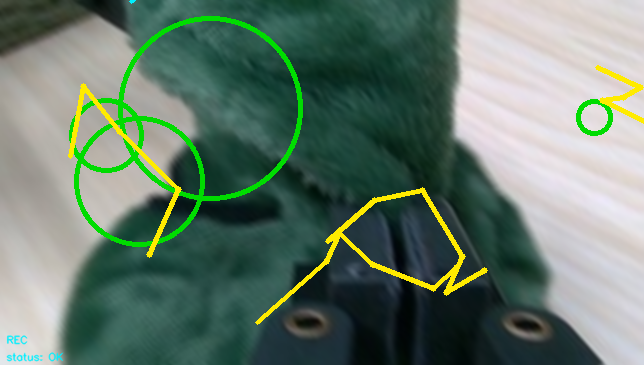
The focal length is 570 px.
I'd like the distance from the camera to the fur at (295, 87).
about 3.7 inches
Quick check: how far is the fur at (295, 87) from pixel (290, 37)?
about 0.3 inches
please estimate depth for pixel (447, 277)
about 2.9 inches
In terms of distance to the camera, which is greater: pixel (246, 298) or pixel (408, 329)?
pixel (246, 298)
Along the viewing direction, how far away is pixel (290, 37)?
about 3.5 inches
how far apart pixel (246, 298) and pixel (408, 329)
about 2.0 inches
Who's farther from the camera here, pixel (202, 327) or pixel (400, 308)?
pixel (202, 327)
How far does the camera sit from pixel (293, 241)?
about 4.6 inches
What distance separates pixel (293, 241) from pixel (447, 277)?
about 1.9 inches
